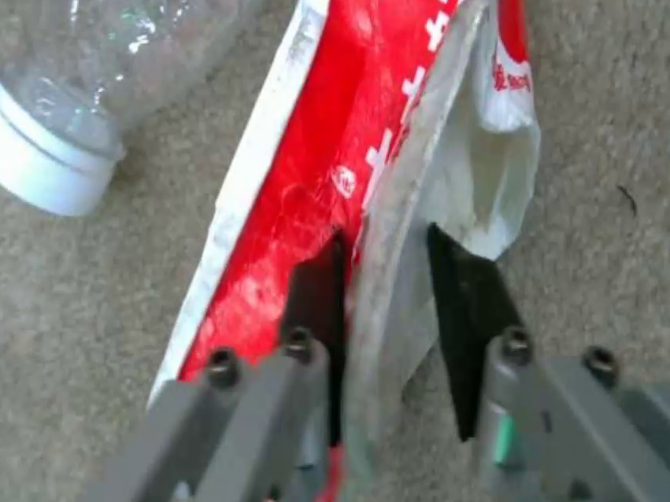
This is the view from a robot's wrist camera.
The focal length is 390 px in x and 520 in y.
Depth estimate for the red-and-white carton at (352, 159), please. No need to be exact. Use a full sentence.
The estimated depth of the red-and-white carton at (352, 159) from the camera is 12 cm.

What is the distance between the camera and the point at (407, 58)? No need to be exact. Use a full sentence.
The z-distance from the camera to the point at (407, 58) is 12 cm.

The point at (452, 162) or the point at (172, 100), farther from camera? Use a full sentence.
Of the point at (452, 162) and the point at (172, 100), the camera is farther from the point at (172, 100).

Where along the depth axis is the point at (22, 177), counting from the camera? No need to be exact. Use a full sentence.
The point at (22, 177) sits 11 cm from the camera.

